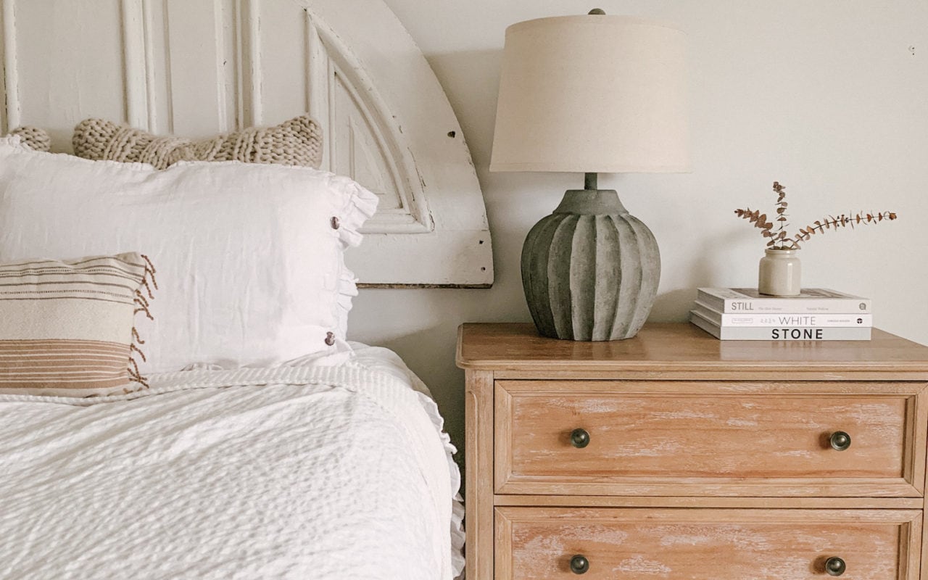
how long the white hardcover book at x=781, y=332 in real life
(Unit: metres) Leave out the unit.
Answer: 0.32
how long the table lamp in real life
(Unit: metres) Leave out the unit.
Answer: 0.55
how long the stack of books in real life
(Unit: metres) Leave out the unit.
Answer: 0.32
